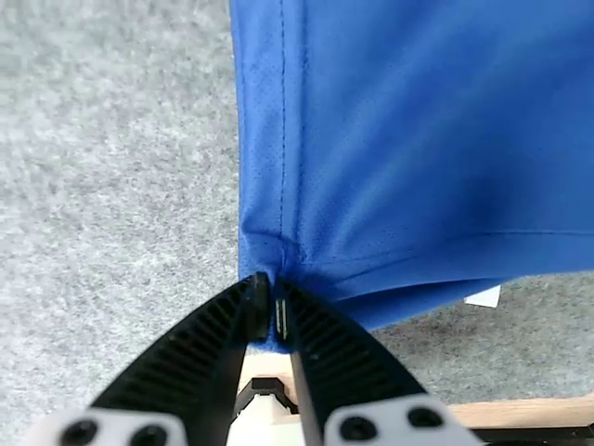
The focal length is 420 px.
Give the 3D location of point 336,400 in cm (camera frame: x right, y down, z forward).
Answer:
(1.0, 3.5, 8.2)

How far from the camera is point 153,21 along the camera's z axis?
126 mm

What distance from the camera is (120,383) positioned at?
0.085 meters

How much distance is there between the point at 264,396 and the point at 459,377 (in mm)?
100

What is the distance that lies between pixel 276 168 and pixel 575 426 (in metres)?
0.246

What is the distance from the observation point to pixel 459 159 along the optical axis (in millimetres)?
141

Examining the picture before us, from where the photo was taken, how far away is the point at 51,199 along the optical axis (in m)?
0.157

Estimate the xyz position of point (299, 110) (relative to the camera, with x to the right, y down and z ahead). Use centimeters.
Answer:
(0.4, -3.4, 13.0)

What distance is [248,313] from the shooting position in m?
0.118

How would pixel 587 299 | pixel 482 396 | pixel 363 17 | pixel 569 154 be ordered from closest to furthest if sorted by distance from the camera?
pixel 363 17, pixel 569 154, pixel 587 299, pixel 482 396

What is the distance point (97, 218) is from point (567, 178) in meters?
0.169

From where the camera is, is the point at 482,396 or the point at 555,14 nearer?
the point at 555,14

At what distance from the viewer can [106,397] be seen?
0.269ft

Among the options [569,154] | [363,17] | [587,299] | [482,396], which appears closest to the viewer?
[363,17]

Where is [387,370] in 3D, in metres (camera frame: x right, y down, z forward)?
(0.021, 0.032, 0.089)

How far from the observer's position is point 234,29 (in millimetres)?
124

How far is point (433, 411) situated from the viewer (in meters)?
0.076

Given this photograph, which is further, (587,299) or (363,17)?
(587,299)

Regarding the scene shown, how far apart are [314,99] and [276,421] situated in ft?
0.573

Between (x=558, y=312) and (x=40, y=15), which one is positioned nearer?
(x=40, y=15)

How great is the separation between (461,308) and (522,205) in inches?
2.33

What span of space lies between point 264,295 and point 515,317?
0.131m

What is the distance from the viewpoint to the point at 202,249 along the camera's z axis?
0.556 feet
